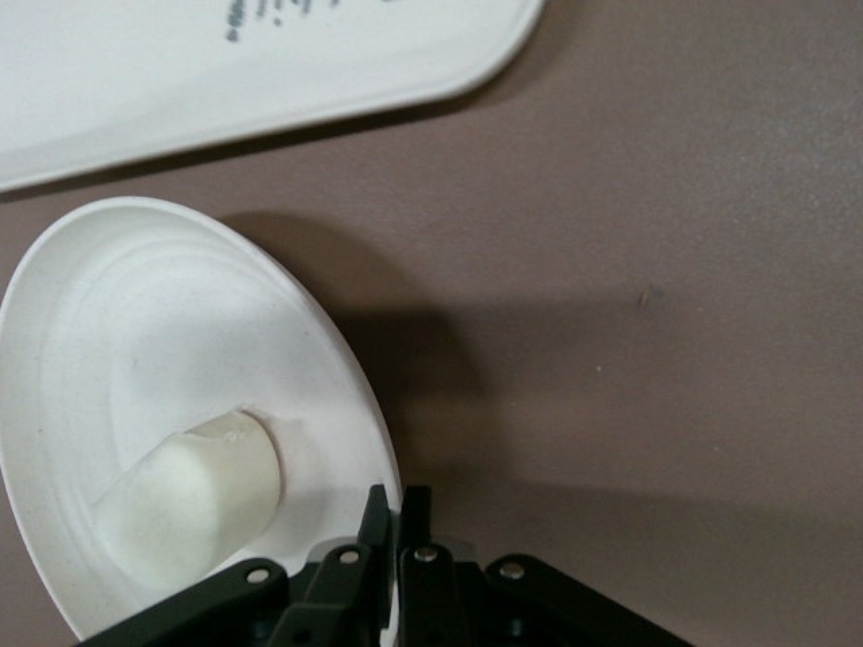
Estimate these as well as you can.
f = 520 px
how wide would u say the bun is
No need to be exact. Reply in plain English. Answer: Around 4 centimeters across.
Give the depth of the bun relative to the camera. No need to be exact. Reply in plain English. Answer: Its depth is about 16 centimeters.
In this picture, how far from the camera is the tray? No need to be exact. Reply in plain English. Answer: The tray sits about 19 centimeters away.
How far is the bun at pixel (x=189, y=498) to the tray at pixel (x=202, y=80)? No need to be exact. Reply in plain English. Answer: My estimate is 15 centimeters.
